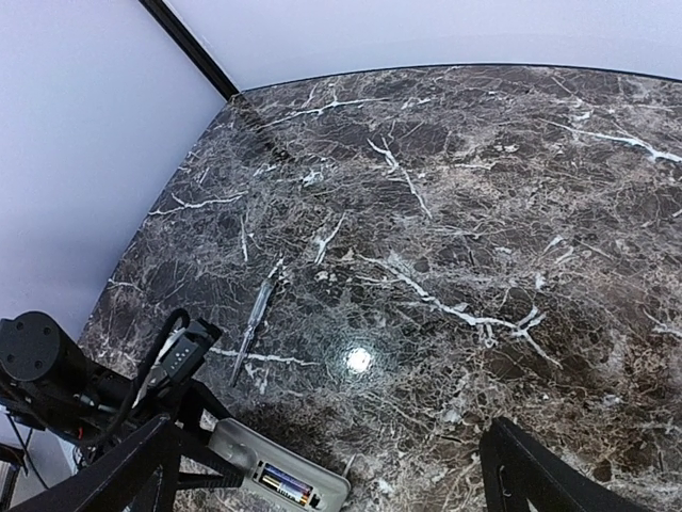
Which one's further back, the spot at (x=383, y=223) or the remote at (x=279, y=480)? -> The spot at (x=383, y=223).
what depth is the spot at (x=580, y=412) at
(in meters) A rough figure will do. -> 0.22 meters.
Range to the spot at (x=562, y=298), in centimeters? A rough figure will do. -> 27 centimeters.
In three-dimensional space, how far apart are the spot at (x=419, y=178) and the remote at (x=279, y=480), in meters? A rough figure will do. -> 0.34 meters.
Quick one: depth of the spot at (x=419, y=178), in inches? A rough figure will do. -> 16 inches.
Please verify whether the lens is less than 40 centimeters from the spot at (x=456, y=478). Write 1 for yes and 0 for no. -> 1
